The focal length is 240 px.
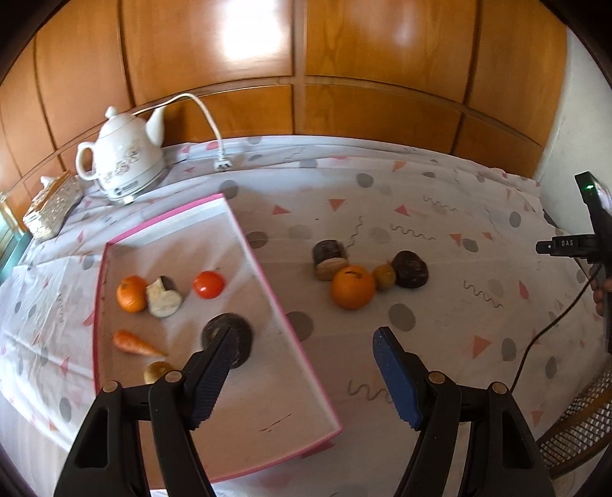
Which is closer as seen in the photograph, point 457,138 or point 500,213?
point 500,213

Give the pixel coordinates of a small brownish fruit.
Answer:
(384,276)

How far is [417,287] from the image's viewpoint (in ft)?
0.765

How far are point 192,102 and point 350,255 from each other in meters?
0.457

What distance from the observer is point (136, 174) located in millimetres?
335

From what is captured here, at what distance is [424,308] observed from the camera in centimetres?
22.2

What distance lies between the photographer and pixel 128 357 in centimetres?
17.3

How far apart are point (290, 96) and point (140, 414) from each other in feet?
1.690

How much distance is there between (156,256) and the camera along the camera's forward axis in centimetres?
25.8

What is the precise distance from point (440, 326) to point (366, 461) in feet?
0.492

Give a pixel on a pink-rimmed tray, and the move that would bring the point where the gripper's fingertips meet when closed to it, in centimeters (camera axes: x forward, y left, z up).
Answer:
[267, 338], offset (6.5, 3.1, -2.7)

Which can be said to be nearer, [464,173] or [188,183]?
[188,183]

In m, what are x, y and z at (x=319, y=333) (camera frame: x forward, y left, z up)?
(0.203, -0.014, -0.060)

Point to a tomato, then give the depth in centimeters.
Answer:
(208, 284), 20.5 centimeters

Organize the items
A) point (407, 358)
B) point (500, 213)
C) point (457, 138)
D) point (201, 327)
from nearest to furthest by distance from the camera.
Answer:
point (407, 358), point (201, 327), point (500, 213), point (457, 138)

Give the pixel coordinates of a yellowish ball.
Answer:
(157, 372)

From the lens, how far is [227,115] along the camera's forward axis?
1.328ft

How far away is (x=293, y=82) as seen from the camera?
1.194 feet

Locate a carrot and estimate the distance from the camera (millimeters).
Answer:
(136,342), 170 millimeters

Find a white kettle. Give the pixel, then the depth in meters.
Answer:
[121, 169], 0.306 meters

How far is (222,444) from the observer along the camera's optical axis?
0.134m

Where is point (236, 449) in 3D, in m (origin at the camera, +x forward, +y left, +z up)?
(0.133, 0.051, -0.139)

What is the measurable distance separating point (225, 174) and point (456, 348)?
1.258ft
